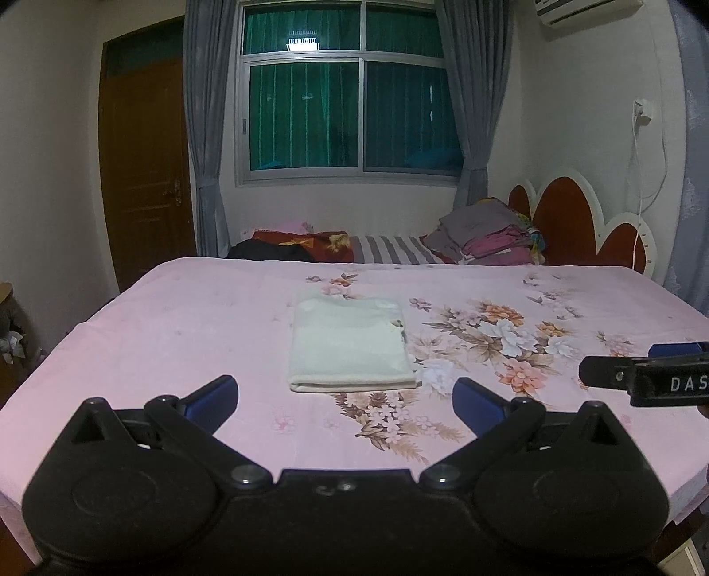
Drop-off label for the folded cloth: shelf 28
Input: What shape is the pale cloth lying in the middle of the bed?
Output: It is folded into a roughly square shape.
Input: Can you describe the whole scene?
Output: A bed with a pink floral cover fills the middle of a bedroom, with a pale folded cloth lying on it and more fabric piled at the far side. Behind it are a window with grey curtains on either side and a brown door to the left. Black gripper parts with dark blue tips reach in from the bottom of the view.
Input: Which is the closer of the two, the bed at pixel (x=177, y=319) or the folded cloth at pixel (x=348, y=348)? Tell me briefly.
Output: I'd say the folded cloth.
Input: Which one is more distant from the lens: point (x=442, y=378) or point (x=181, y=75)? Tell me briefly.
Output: I think point (x=181, y=75).
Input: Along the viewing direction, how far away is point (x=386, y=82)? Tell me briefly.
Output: It's about 188cm away.
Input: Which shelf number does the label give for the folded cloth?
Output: Shelf 28
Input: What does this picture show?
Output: It shows a bedroom with a large bed covered in a pink floral sheet, with black gripper parts in the foreground.
